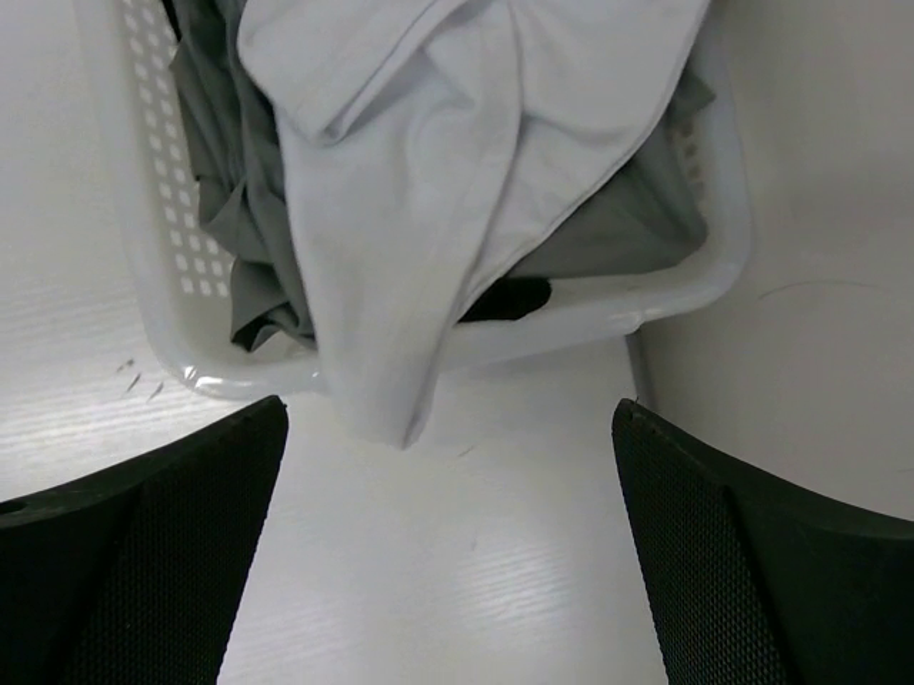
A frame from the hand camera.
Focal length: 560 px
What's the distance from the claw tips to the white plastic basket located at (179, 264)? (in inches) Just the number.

5.9

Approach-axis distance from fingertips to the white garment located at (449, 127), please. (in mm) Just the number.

138

